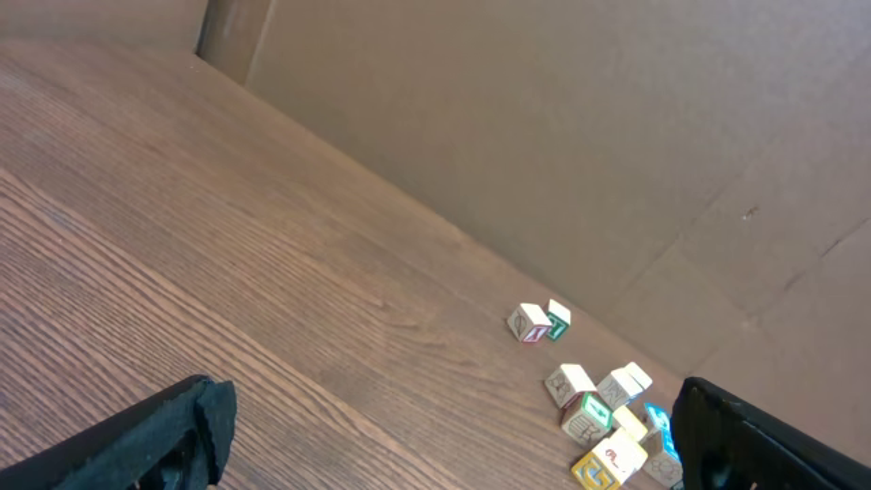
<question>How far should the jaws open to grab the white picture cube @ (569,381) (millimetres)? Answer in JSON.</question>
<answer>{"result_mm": 38}</answer>
